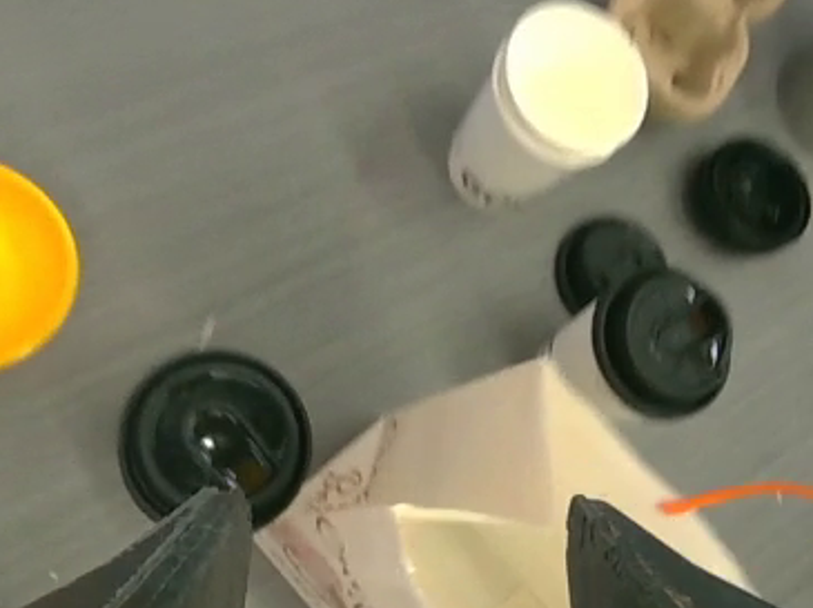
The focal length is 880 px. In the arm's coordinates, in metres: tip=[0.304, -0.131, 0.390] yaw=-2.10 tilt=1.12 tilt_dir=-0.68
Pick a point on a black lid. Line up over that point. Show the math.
Black lid: at (212, 419)
Spot straight below the gripper: (208, 569)
Error right in the image ≈ -0.011 m
Error up in the image ≈ 0.063 m
Image right, in the arm's axes = (cos(yaw), sin(yaw)) = (cos(-2.10), sin(-2.10)) = (-0.505, -0.863)
Image up, in the arm's axes = (-sin(yaw), cos(yaw)) = (0.863, -0.505)
Move = error right × image right + error up × image up = -0.011 × (-0.505, -0.863) + 0.063 × (0.863, -0.505) = (0.060, -0.022) m
Target = tip + move = (0.304, -0.131) + (0.060, -0.022) = (0.364, -0.153) m
Distance to move = √(0.060² + (-0.022)²) = 0.064 m
Lined up already (within 0.02 m)? 0.064 ≥ 0.02, so no
